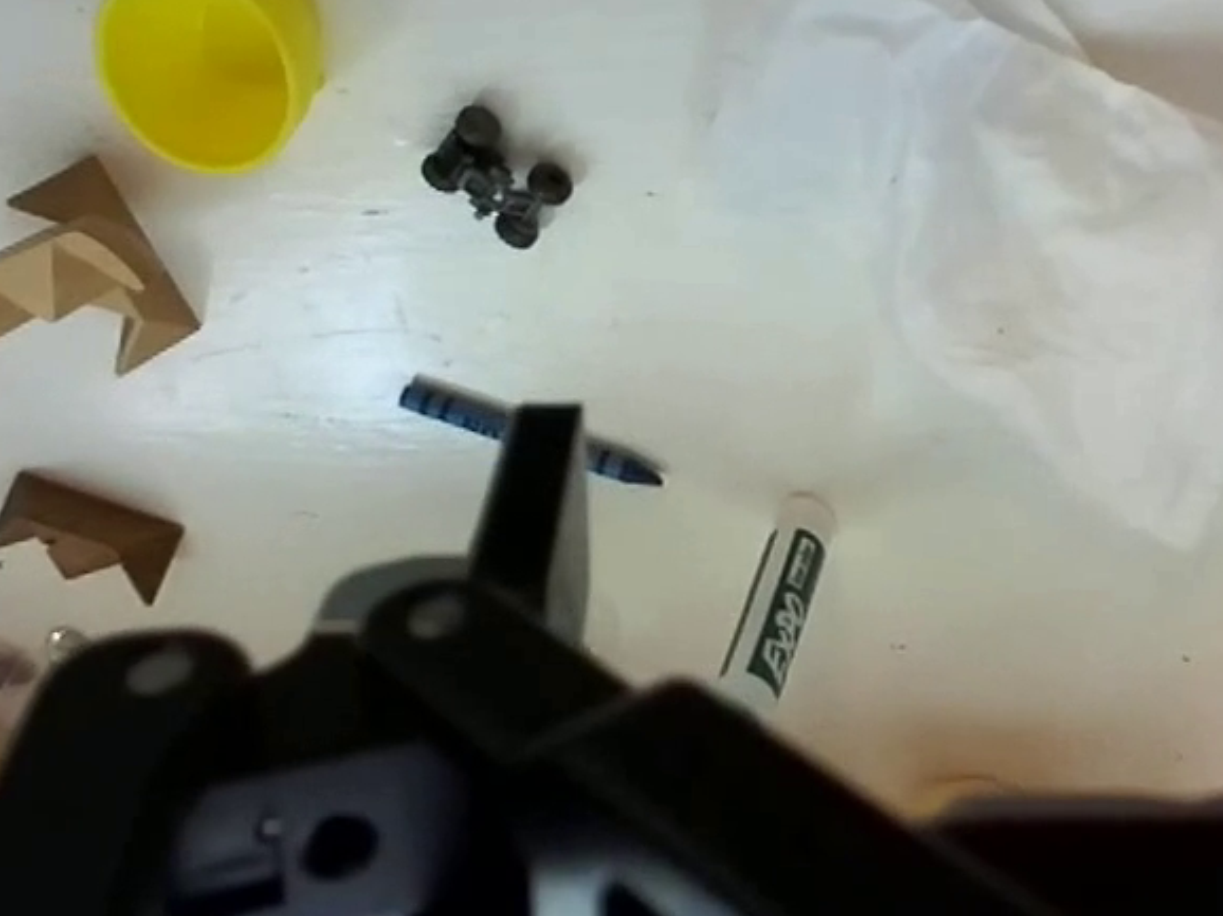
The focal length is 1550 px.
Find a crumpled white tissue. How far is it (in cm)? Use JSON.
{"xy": [1069, 242], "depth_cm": 42.1}
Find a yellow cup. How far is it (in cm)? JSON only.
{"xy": [206, 62], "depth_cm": 42.9}
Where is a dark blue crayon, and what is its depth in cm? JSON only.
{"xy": [447, 405], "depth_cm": 49.6}
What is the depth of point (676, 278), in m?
0.46
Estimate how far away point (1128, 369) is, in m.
0.43
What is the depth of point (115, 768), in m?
0.10
